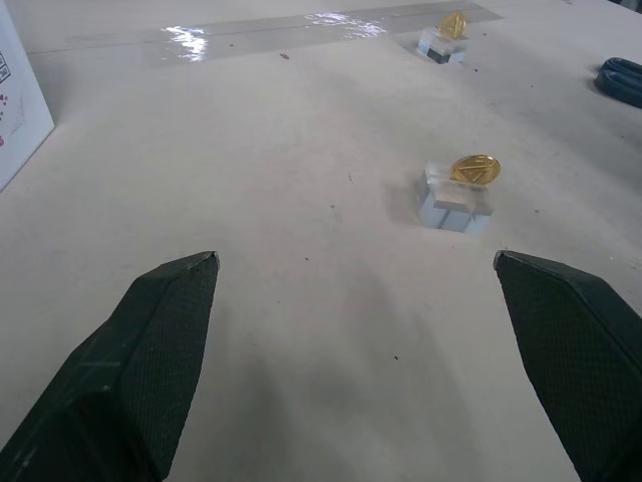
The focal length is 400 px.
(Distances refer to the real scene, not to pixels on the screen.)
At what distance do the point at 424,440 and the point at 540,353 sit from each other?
0.055 m

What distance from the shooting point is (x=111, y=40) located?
0.874ft

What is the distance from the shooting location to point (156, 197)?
17.6cm

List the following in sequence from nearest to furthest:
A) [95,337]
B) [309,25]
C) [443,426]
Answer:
[95,337], [443,426], [309,25]

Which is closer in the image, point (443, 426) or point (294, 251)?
point (443, 426)

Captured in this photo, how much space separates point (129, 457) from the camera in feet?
0.197

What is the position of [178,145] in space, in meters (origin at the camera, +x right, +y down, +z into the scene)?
(-0.074, -0.050, 0.203)

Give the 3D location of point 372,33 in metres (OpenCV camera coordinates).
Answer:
(0.044, -0.184, 0.347)

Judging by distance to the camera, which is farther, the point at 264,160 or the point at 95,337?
the point at 264,160

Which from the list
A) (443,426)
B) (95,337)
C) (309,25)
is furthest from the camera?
(309,25)

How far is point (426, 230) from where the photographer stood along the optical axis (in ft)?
0.616

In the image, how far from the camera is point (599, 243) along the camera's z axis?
20.0 cm

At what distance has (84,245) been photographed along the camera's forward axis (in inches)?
6.02

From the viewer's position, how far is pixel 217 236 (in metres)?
0.164

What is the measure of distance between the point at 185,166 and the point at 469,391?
0.157m

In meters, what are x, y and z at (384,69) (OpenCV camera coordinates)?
(0.048, -0.132, 0.303)

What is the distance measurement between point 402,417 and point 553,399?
5.7cm

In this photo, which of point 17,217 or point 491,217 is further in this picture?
point 491,217

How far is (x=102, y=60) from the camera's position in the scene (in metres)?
0.248

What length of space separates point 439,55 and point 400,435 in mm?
305

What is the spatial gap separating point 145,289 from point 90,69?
0.749 feet

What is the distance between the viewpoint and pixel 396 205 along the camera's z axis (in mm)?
196

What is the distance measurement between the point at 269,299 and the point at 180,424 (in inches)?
2.92
